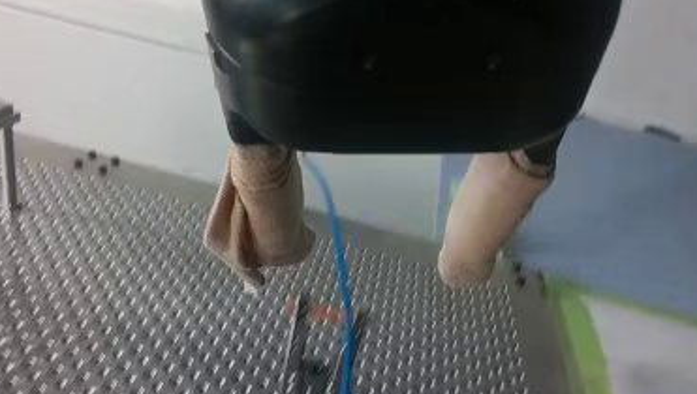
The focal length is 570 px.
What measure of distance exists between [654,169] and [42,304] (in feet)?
3.00

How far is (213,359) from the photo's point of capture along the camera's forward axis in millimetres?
442

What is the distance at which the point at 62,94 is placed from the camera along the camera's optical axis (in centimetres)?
110.1

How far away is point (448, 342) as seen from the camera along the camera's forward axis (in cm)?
52.1

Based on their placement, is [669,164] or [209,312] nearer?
[209,312]

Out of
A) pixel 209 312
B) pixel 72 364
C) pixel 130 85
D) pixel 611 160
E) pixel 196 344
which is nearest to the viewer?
pixel 72 364

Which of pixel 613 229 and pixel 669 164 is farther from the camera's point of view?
pixel 669 164

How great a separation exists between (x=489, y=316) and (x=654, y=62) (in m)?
0.86

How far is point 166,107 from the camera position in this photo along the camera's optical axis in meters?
1.08

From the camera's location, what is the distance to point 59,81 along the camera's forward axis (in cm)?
109.3

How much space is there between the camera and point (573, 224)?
30.85 inches

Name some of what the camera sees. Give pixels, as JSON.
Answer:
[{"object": "blue cable", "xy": [329, 209]}]

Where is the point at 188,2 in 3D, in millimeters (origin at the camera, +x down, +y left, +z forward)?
(-417, 343, 1235)

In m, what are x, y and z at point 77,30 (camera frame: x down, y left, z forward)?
(-0.304, 0.495, 1.053)

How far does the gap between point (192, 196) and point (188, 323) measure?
21.8cm

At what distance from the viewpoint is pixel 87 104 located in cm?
109.9

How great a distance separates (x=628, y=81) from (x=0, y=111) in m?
1.14

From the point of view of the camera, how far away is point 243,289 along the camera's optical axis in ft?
1.74
